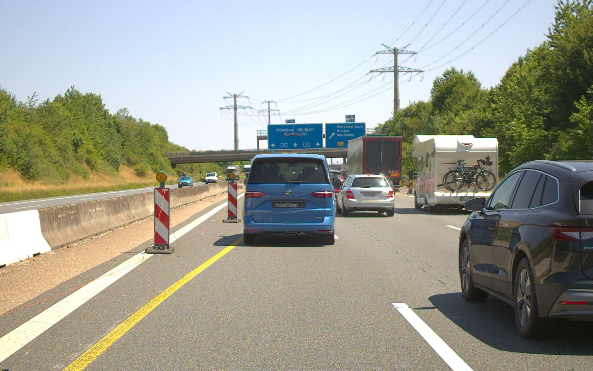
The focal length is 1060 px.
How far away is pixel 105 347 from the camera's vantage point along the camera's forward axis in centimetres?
913

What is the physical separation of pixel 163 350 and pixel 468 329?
10.1 ft

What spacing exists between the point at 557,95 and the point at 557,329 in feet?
199

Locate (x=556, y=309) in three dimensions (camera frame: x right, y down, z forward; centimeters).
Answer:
(212, 103, 857)

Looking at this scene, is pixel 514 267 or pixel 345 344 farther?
pixel 514 267

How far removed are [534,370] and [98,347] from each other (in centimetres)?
368

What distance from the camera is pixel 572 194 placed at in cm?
906

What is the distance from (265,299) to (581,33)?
60732 mm

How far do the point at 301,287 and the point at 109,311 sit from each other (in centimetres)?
322

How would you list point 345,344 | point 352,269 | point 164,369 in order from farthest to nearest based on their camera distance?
1. point 352,269
2. point 345,344
3. point 164,369

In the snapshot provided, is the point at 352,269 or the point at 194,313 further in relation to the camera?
the point at 352,269

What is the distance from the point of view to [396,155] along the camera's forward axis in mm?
68385

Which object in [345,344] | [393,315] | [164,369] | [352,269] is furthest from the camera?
[352,269]

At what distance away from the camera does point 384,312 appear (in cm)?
1140

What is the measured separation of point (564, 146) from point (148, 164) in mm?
48504

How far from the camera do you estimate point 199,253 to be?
1903 centimetres

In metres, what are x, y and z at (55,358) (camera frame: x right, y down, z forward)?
(-1.90, 1.39, 8.41)

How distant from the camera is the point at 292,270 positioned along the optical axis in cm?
1602

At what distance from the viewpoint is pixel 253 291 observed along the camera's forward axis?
13.3m

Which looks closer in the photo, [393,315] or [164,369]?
[164,369]

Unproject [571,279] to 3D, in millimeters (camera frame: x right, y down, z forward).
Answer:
(2184, 765, 8350)

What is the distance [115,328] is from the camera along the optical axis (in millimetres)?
10161

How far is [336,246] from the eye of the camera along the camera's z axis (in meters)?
21.0
